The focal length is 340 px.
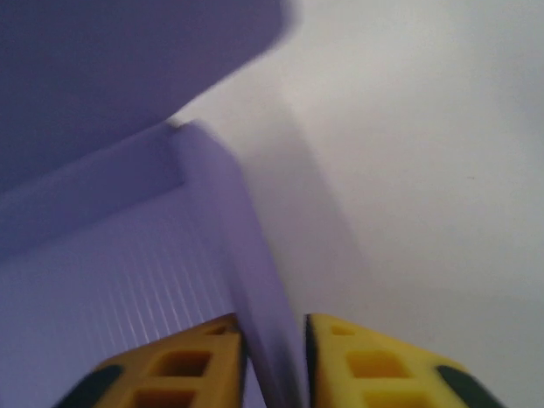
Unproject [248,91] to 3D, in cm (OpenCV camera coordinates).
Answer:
(-0.9, -4.3, 13.1)

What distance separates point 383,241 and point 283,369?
5.6 cm

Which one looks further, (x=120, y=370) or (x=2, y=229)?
(x=2, y=229)

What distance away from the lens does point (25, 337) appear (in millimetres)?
147

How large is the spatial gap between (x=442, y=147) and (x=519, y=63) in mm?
38

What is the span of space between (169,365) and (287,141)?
0.275ft

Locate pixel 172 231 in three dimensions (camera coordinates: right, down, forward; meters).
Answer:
(-0.039, 0.011, 0.135)

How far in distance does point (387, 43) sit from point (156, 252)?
0.118 metres

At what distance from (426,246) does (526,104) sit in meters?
0.057

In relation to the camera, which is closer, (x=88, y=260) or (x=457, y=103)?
(x=457, y=103)

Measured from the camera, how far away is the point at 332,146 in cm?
12.3

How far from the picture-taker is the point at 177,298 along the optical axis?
133mm

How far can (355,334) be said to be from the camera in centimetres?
7.8

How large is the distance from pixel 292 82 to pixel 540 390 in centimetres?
13.0

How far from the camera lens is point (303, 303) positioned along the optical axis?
120 mm

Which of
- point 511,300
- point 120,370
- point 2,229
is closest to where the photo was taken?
point 120,370

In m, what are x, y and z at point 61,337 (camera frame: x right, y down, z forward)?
(-0.088, 0.056, 0.143)

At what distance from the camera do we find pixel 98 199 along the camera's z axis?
12.8 centimetres

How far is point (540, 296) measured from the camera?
0.346ft

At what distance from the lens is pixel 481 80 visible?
0.115 meters

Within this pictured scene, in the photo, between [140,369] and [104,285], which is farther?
[104,285]

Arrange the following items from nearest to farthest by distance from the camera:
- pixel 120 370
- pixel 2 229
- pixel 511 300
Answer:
pixel 120 370, pixel 511 300, pixel 2 229

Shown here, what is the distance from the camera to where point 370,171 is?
0.391 feet
